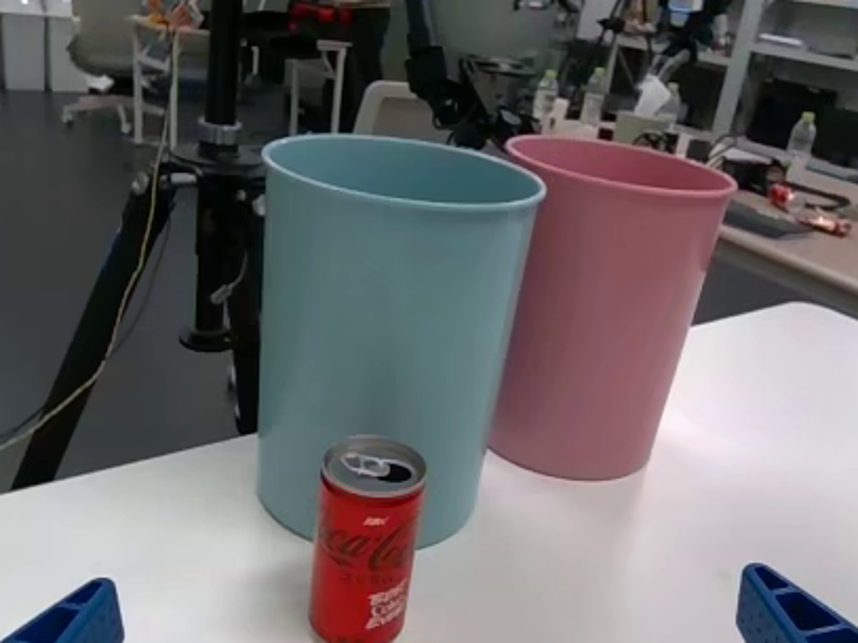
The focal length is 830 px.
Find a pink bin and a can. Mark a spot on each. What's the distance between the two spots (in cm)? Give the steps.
Pink bin: pixel (614, 270), depth ~ 54.2 cm
Can: pixel (372, 507), depth ~ 39.0 cm
Gap in the image plane ~ 19.5 cm
Depth gap = 54.2 - 39.0 = 15.2 cm
Total distance = sqrt(gap in the image plane**2 + depth gap**2) = sqrt(19.5**2 + 15.2**2) = 24.7 cm
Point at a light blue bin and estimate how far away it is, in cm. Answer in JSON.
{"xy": [403, 289], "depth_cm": 42.9}
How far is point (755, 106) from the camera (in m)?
7.22
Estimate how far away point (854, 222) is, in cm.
207.4
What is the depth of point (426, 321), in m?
0.44
